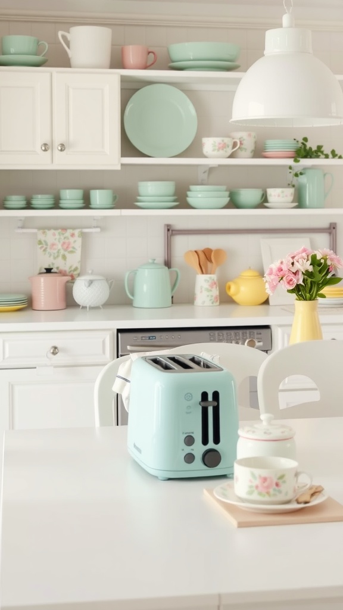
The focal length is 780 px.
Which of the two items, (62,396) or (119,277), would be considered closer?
(62,396)

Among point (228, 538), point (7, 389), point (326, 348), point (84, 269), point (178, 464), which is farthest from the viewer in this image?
point (84, 269)

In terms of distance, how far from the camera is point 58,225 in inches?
150

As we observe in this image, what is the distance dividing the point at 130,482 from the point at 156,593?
1.47 feet

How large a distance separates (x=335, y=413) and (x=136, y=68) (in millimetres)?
2099

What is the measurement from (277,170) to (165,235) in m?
0.67

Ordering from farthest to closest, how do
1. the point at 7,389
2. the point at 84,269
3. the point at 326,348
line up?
1. the point at 84,269
2. the point at 7,389
3. the point at 326,348

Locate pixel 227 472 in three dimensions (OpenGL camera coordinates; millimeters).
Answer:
(101, -304, -1407)

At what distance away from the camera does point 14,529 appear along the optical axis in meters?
1.16

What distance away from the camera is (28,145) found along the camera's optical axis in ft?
11.2

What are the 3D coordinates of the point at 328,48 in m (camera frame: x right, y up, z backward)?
(0.80, 1.30, -3.94)

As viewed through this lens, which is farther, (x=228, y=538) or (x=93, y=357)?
(x=93, y=357)

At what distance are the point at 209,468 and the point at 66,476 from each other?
26 centimetres

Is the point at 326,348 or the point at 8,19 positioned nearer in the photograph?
the point at 326,348

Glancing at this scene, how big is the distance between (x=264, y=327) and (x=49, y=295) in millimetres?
1004

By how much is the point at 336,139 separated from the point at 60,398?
1.96 meters

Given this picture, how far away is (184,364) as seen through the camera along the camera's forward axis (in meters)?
1.52

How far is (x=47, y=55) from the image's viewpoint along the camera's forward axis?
3.70 meters

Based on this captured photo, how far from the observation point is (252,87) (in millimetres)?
1830

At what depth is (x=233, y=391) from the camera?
142 cm

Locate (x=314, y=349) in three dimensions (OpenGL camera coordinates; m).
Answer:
(0.40, -0.12, -2.14)

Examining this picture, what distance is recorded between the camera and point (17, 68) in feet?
11.1

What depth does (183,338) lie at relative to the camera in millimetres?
3318
